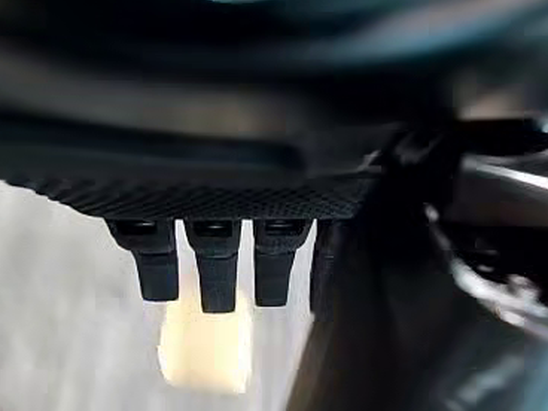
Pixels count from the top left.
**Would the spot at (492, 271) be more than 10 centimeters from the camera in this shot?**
no

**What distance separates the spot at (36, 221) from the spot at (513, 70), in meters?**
It comes to 0.567 meters.

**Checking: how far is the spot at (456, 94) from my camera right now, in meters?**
I'd estimate 0.054 meters.

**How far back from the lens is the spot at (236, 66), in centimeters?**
Somewhere near 5.3 centimeters.

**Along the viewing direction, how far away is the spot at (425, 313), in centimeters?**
Somewhere near 5.7 centimeters.

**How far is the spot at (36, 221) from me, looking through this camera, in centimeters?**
52.8 centimeters, roughly.

